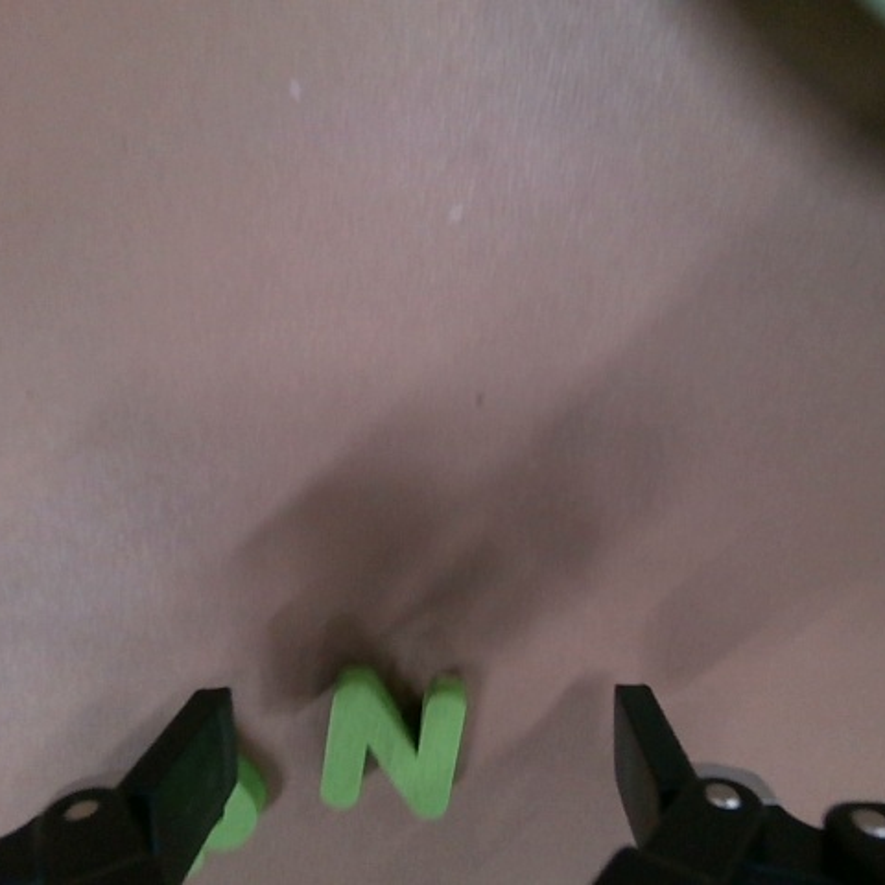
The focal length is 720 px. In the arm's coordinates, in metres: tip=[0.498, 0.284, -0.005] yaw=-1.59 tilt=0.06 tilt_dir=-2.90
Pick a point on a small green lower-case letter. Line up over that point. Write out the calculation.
Small green lower-case letter: pixel (365, 723)
Where the gripper would land: (423, 705)
Error right in the image ≈ -0.013 m
Error up in the image ≈ -0.001 m
Image right, in the arm's axes = (cos(yaw), sin(yaw)) = (cos(-1.59), sin(-1.59)) = (-0.019, -1.000)
Image up, in the arm's axes = (-sin(yaw), cos(yaw)) = (1.000, -0.019)
Move = error right × image right + error up × image up = -0.013 × (-0.019, -1.000) + (-0.001) × (1.000, -0.019) = (-0.001, 0.013) m
Goal = tip + move = (0.498, 0.284) + (-0.001, 0.013) = (0.497, 0.297) m
Distance to move = √((-0.001)² + 0.013²) = 0.013 m
Lined up to begin with (within 0.02 m)? 0.013 < 0.02, so yes
